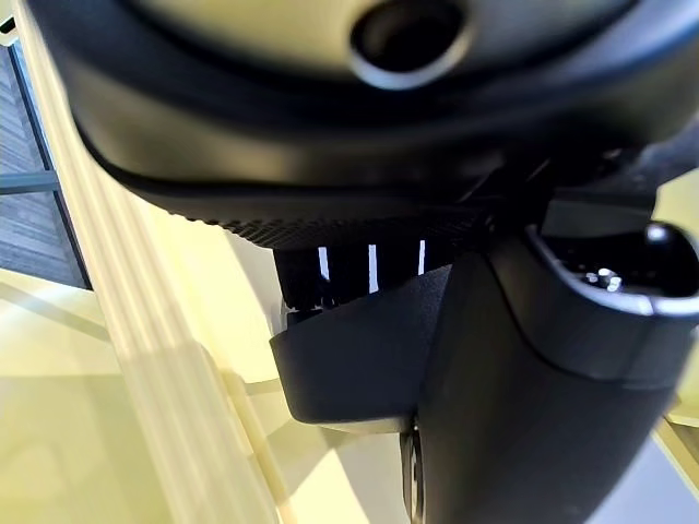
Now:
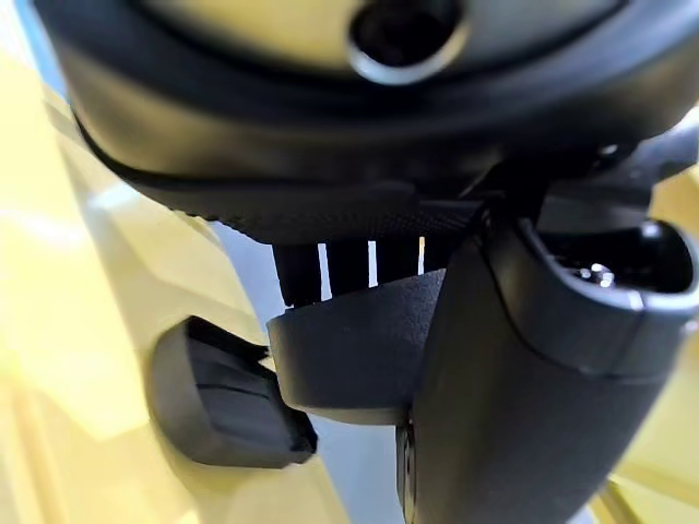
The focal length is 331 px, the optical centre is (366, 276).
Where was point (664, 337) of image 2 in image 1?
on the gripper
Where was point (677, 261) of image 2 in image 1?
on the gripper
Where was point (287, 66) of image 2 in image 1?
on the gripper
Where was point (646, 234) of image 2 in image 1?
on the gripper
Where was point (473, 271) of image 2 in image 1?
on the gripper
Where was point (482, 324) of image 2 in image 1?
on the gripper
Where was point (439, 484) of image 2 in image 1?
on the gripper
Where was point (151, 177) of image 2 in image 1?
on the gripper
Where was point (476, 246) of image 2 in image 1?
on the gripper
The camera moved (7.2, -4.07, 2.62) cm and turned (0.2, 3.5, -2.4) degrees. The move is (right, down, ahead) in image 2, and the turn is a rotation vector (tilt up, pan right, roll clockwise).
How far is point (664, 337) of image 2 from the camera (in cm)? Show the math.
In image 1: it moves with the camera, so can't triangulate
Depth: about 5.8 cm
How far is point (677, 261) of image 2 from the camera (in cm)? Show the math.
In image 1: it moves with the camera, so can't triangulate
Depth: about 6.2 cm
